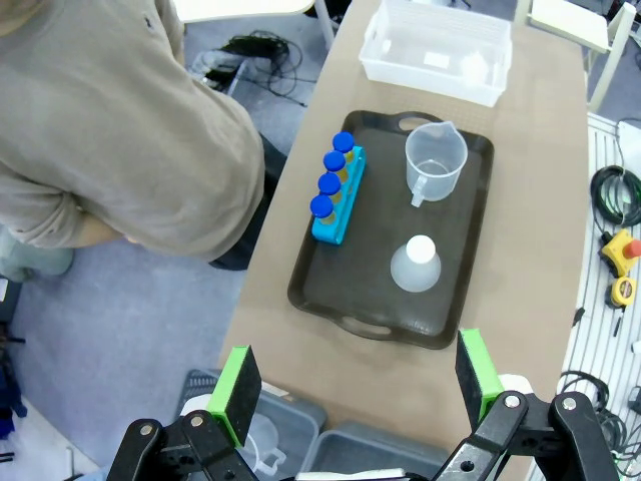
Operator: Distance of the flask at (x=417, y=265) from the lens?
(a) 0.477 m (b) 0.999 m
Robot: a
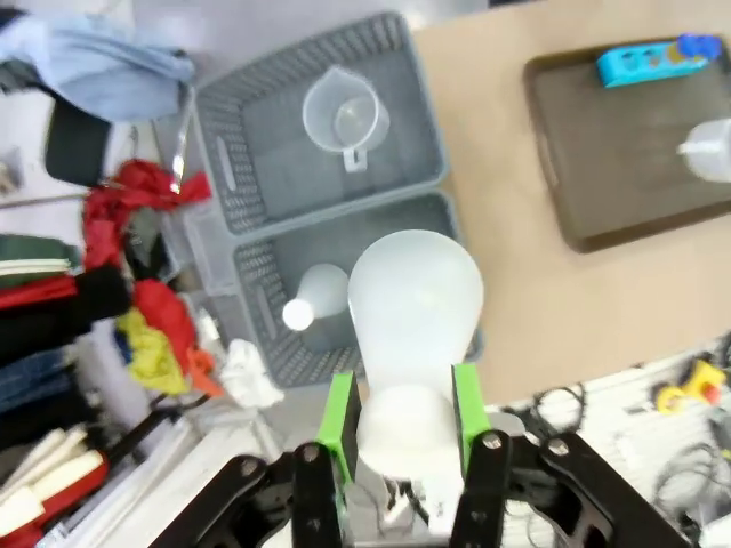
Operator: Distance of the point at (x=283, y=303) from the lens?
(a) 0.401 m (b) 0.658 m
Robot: b
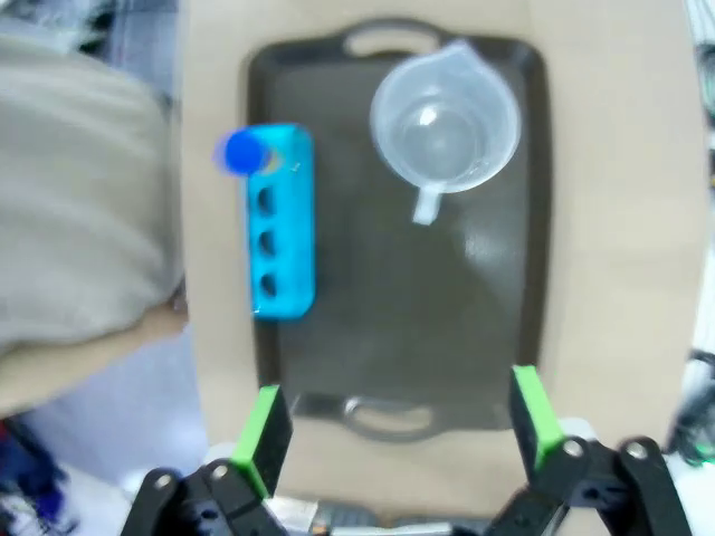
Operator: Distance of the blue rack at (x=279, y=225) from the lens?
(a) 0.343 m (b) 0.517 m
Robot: a
